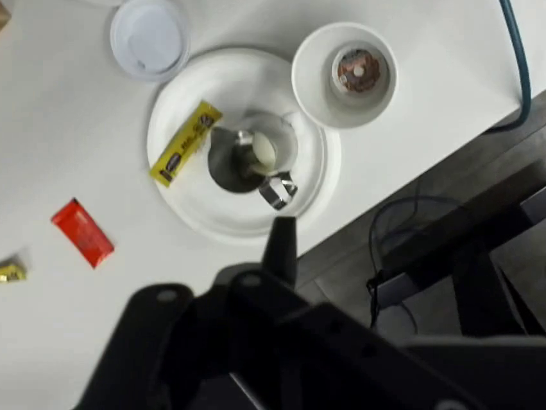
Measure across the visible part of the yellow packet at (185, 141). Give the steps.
True size: about 11.0 cm
Edges: (155, 180), (213, 106)
Apparent size = sqrt((213 - 155)^2 + (180 - 106)^2) = 94 px
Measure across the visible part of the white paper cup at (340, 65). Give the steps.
True size: about 8.8 cm
Edges: (327, 25), (360, 126)
Apparent size = sqrt((360 - 327)^2 + (126 - 25)^2) = 106 px
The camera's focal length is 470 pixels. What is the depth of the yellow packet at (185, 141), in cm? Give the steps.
Distance from the camera = focal length * true size / apparent size = 470 * 11.0 / 94 = 55.0 cm
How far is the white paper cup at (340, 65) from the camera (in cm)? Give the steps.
Distance from the camera = focal length * true size / apparent size = 470 * 8.8 / 106 = 39.0 cm
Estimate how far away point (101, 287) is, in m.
0.61
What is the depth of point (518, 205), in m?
1.16
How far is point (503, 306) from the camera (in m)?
0.86
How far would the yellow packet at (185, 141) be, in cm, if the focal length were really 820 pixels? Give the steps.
Distance from the camera = focal length * true size / apparent size = 820 * 11.0 / 94 = 96.0 cm
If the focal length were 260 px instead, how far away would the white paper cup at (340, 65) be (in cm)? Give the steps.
Distance from the camera = focal length * true size / apparent size = 260 * 8.8 / 106 = 21.6 cm
